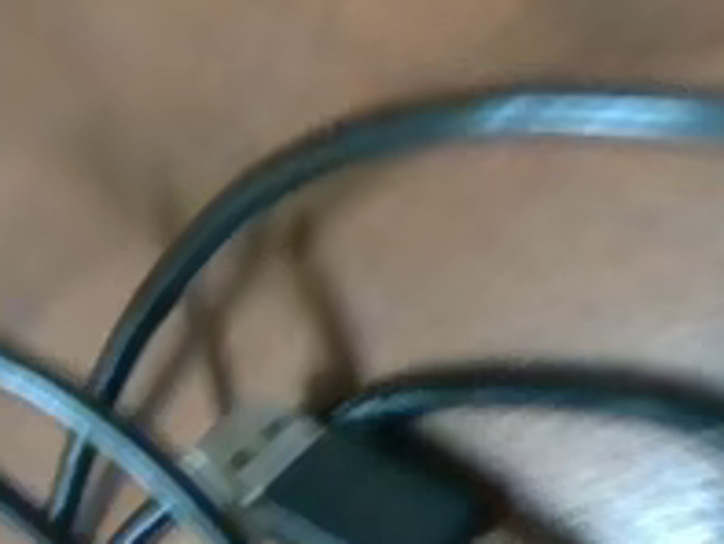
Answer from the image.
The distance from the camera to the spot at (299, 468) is 14 centimetres.
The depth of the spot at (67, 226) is 18 centimetres.
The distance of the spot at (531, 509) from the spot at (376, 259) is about 4 centimetres.
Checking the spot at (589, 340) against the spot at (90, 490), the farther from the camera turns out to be the spot at (90, 490).
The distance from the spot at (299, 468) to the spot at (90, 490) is 5 centimetres.
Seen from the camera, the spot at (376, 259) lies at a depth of 14 centimetres.
